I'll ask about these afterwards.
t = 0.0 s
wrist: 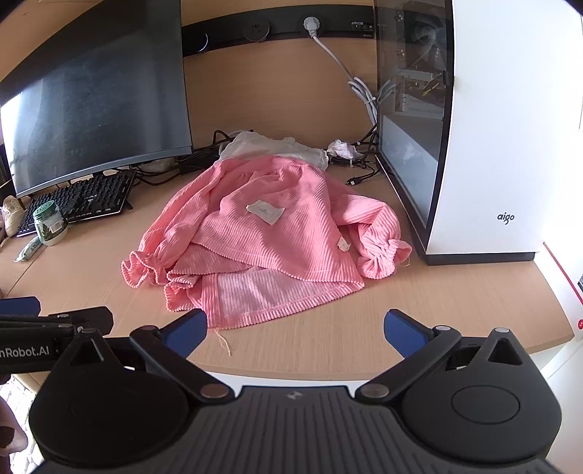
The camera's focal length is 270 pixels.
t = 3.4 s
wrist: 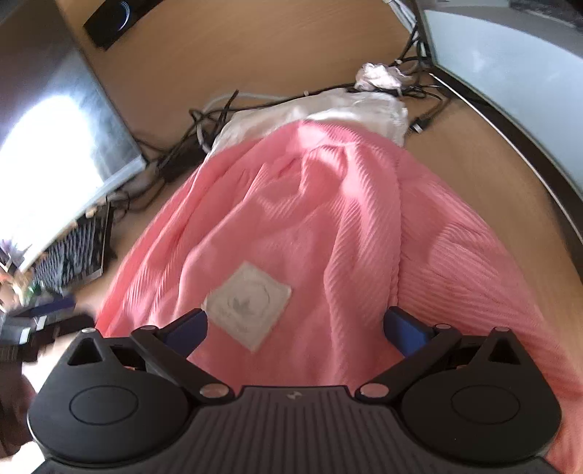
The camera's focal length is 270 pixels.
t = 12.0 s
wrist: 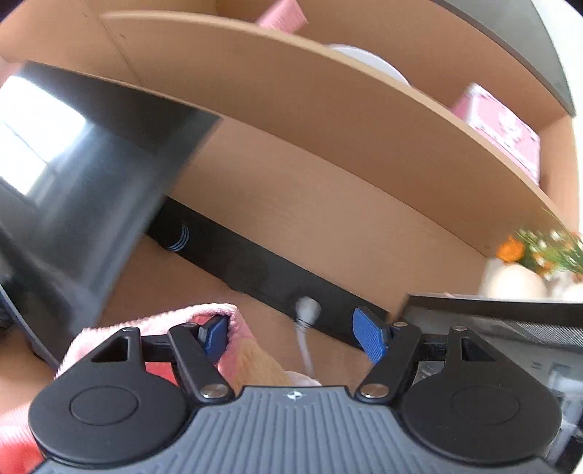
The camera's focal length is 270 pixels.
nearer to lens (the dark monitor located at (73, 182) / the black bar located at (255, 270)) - The dark monitor.
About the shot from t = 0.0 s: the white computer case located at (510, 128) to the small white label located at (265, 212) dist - 13.4 inches.
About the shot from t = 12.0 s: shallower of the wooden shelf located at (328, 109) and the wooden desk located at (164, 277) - The wooden shelf.
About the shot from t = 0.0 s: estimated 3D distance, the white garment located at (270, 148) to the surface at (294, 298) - 16.0 inches.
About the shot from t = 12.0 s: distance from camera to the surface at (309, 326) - 16.6 inches.
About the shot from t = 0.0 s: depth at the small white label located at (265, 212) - 14.9 inches.
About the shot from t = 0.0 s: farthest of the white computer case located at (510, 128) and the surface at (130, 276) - The surface at (130, 276).
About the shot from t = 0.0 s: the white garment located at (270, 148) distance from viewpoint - 22.8 inches.
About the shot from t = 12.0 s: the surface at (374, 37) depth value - 16.0 inches.
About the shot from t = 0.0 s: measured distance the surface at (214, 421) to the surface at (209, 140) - 28.5 inches.
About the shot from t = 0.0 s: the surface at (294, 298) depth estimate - 11.5 inches.
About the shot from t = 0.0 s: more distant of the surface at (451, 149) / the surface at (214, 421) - The surface at (451, 149).
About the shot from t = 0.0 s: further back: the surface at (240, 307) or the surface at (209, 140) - The surface at (209, 140).
